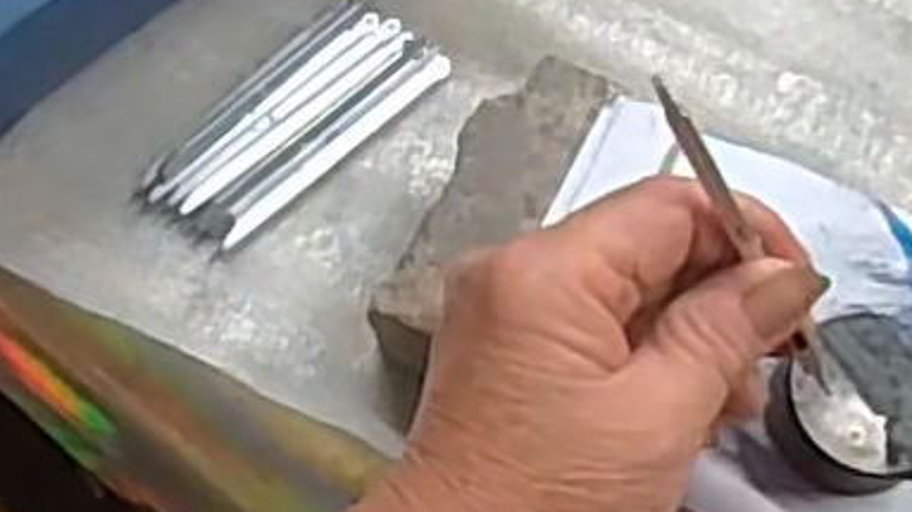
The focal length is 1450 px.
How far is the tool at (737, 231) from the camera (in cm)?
31.2
